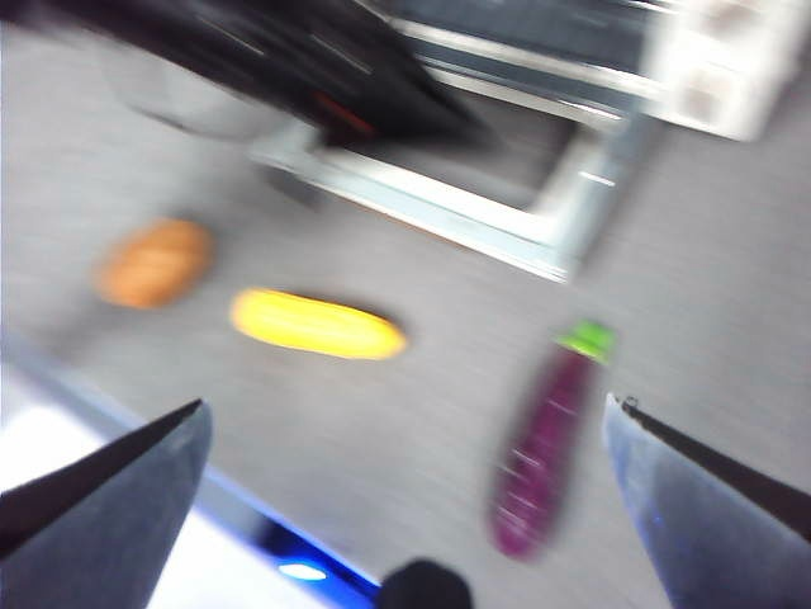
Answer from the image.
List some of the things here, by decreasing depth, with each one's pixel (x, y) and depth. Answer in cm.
1. brown potato: [162, 260], 49.2 cm
2. yellow toy vegetable: [281, 319], 45.8 cm
3. purple eggplant: [531, 480], 37.7 cm

